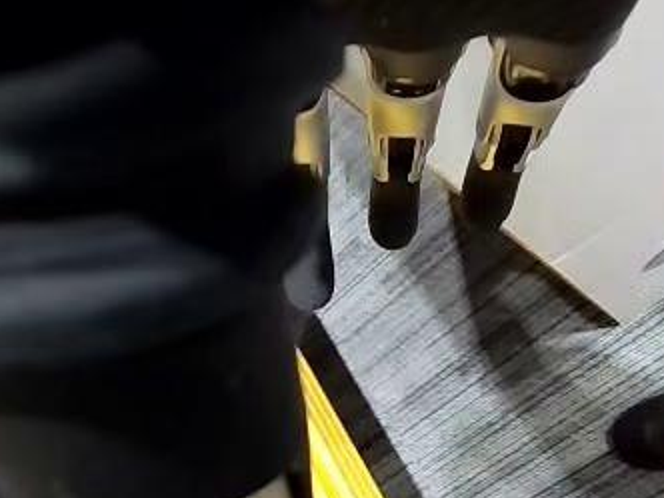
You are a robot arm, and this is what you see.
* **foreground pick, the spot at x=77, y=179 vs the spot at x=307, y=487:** spot at x=77, y=179
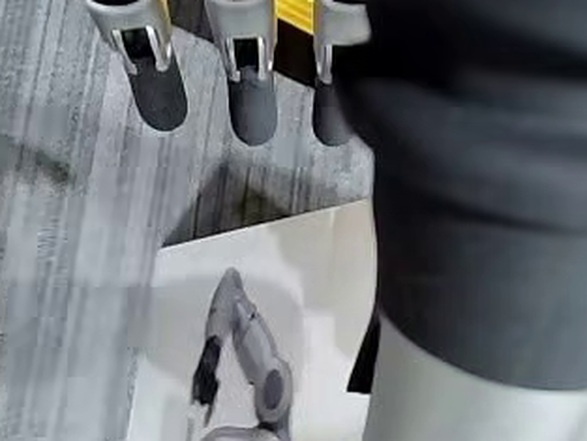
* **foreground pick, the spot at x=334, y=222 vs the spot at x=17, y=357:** spot at x=334, y=222
